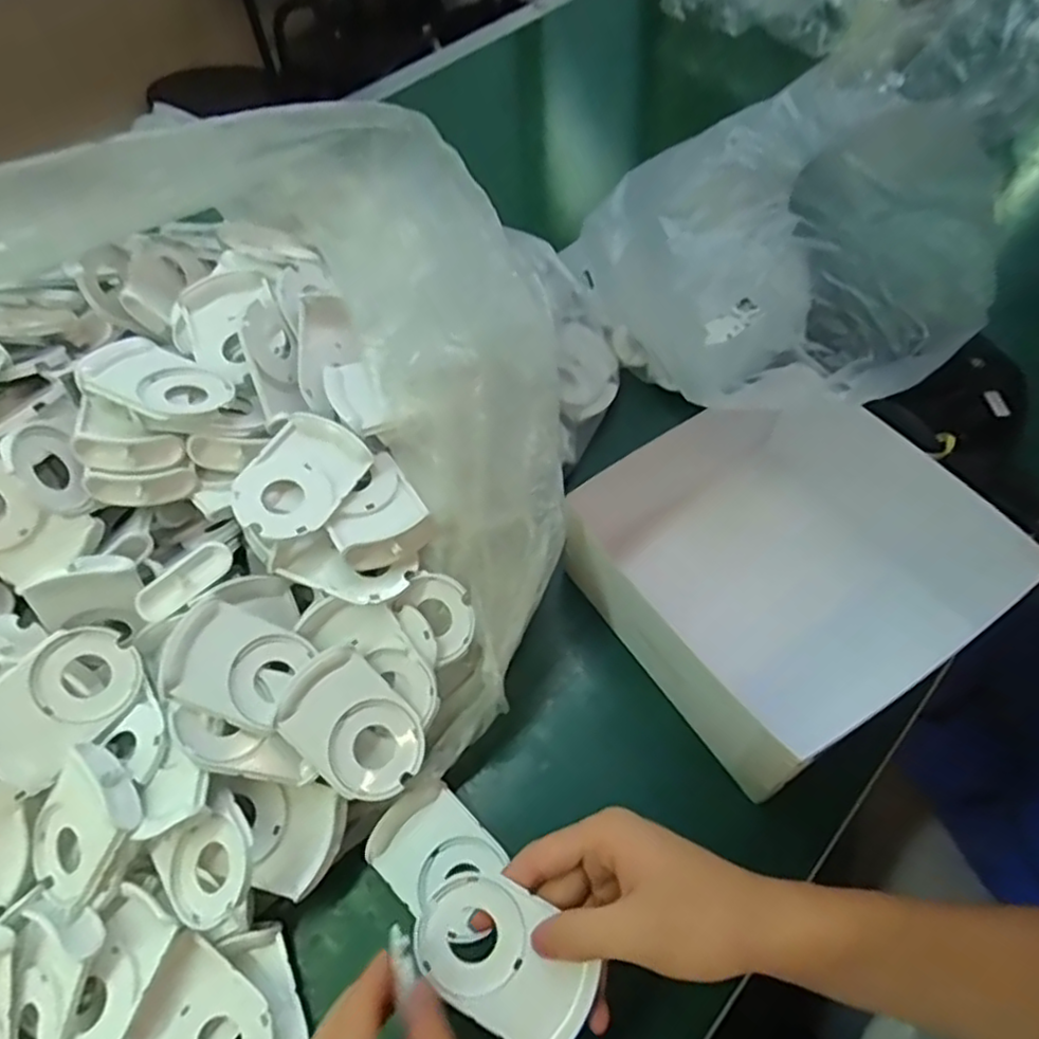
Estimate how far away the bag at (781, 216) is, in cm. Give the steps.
Endpoints: (562, 252), (997, 252)
Actual size ≈ 27.6 cm
Apparent size = 997 - 562 = 435 px
Focal length ≈ 690 px
Distance from the camera = focal length * actual size / apparent size = 690 * 27.6 / 435 = 43.8 cm
